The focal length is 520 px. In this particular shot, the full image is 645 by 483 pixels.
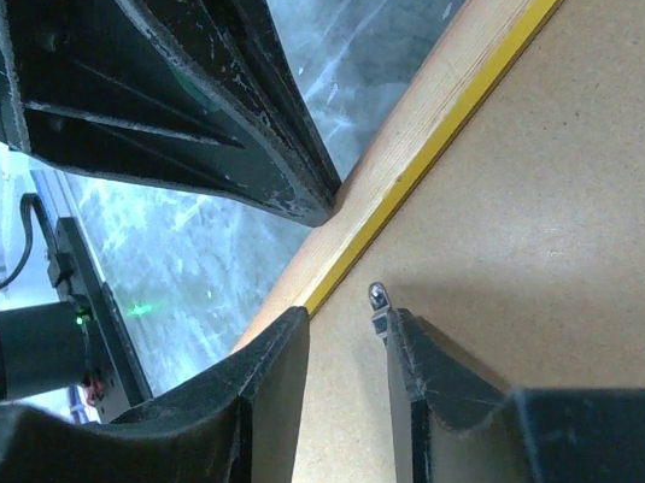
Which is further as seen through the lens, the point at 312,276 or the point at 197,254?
the point at 197,254

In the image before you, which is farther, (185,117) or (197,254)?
(197,254)

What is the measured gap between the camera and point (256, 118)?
0.409ft

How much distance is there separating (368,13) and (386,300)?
91 millimetres

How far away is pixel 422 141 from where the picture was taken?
0.427 feet

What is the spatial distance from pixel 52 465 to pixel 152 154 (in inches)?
4.79

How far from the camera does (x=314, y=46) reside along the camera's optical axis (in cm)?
18.9

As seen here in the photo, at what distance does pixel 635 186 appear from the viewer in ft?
0.326

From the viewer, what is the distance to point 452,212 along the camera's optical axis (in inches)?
5.31

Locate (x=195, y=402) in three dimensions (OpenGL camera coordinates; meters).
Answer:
(-0.019, -0.025, -0.081)

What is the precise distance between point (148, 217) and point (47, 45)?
0.210 metres

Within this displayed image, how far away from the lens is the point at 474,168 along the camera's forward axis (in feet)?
0.421

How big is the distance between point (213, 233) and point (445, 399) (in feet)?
0.644

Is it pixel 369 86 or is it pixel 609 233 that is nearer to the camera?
pixel 609 233

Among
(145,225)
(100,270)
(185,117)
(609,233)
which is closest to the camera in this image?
(609,233)

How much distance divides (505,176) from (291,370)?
6.8 cm

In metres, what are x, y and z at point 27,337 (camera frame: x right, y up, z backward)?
(-0.194, -0.064, -0.361)

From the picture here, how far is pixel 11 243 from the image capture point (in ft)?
2.131

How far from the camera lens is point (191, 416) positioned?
0.074 m

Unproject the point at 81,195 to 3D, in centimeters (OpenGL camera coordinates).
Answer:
(-18.5, 3.5, -42.3)

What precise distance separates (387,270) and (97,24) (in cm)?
9.5

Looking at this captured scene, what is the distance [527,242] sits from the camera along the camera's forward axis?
0.119 metres

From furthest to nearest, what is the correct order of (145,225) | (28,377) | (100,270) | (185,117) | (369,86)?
(100,270), (28,377), (145,225), (369,86), (185,117)
